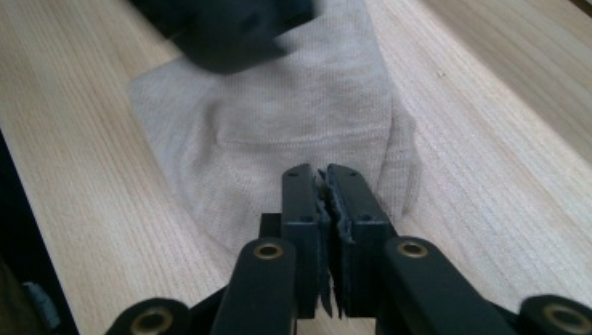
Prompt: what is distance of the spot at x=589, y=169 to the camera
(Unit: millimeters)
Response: Approximately 119 millimeters.

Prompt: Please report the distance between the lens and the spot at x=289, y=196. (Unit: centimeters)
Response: It's about 7.4 centimeters away.

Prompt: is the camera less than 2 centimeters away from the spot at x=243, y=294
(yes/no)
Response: no

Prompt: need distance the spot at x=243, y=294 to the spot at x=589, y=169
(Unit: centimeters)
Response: Estimated: 12.9 centimeters.

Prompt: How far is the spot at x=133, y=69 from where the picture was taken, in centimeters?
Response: About 14.6 centimeters from the camera.

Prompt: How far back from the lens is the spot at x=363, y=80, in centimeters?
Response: That's 13.2 centimeters.

